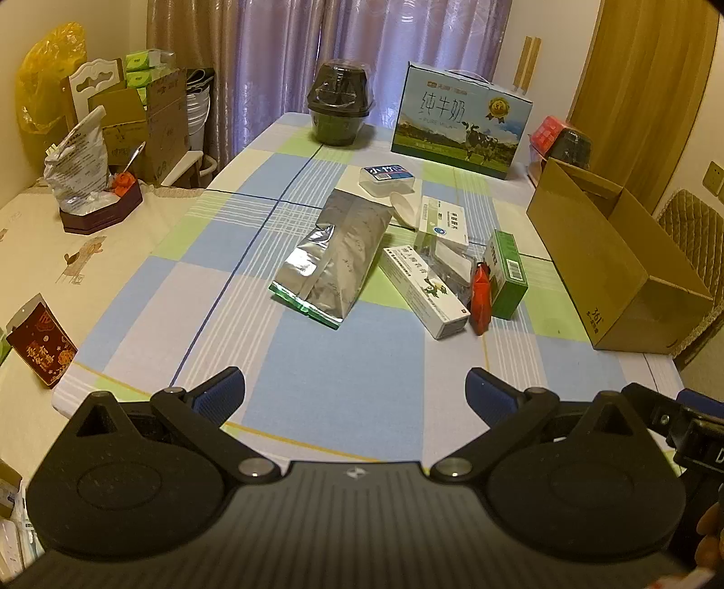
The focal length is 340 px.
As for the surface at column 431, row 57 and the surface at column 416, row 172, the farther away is the surface at column 431, row 57.
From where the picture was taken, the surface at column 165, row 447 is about 0.059 m away.
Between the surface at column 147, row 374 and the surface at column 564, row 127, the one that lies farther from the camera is the surface at column 564, row 127.
